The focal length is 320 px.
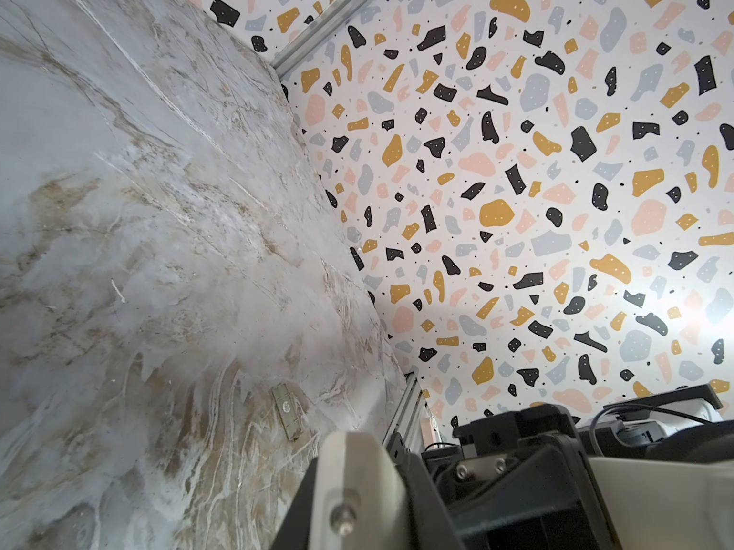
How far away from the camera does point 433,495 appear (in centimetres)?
7.2

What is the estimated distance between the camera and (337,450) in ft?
0.229

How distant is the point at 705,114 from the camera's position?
0.575m

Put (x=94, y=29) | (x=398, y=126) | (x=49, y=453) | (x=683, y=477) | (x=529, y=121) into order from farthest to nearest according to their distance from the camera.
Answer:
(x=398, y=126) → (x=529, y=121) → (x=94, y=29) → (x=49, y=453) → (x=683, y=477)

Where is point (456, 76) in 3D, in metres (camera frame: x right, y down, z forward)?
(0.177, -0.368, 0.666)

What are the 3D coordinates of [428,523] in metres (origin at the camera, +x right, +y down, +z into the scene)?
(0.013, 0.048, 0.064)

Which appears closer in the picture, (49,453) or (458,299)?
(49,453)

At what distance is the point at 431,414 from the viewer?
2.487ft

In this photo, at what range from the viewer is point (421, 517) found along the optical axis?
6.5 centimetres

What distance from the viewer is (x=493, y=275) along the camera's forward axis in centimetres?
69.4

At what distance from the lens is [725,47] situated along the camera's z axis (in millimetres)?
558

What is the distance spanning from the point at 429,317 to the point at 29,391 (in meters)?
0.655

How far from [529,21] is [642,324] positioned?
577 mm

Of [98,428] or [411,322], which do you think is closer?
[98,428]

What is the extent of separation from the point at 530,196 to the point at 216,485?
0.681 m

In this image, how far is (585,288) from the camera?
65.0 cm

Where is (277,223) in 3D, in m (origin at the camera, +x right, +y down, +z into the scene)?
(-0.135, -0.070, 0.482)

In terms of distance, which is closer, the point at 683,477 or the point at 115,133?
the point at 683,477

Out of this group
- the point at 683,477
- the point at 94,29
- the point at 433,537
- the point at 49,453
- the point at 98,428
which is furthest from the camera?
the point at 94,29

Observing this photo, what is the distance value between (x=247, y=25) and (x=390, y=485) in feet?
2.553

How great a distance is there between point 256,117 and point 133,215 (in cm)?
33.2

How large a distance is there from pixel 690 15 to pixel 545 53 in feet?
0.690

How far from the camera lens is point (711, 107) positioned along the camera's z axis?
572 mm
